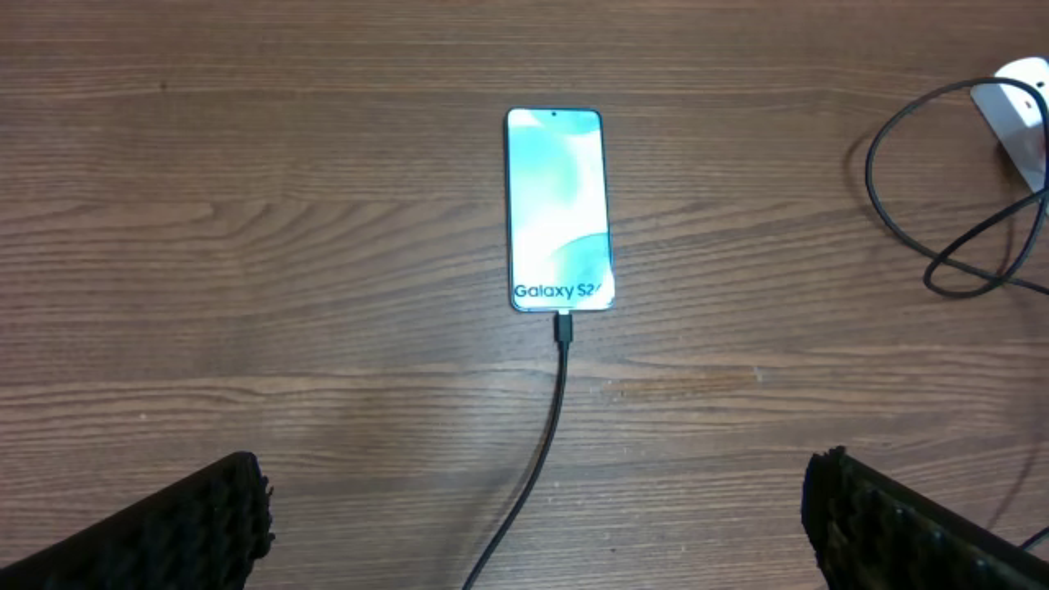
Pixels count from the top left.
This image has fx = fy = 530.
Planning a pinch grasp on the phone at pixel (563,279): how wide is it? Around 2.9in, I'd say.
